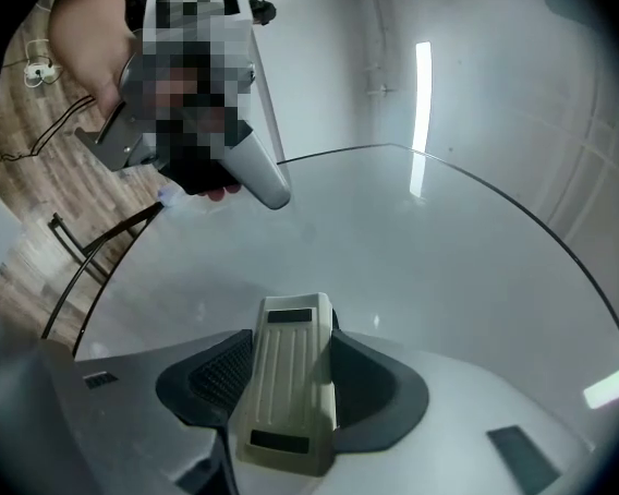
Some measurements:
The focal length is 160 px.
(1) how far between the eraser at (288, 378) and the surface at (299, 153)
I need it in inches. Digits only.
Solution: 124.3
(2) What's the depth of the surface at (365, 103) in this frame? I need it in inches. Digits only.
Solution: 87.5
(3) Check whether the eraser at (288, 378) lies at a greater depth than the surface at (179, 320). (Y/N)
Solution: N
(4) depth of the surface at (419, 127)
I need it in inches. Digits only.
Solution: 52.4
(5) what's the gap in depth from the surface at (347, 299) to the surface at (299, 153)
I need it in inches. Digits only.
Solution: 100.7
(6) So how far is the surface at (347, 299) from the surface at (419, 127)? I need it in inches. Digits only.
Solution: 82.1
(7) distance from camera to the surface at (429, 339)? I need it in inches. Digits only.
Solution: 3.9
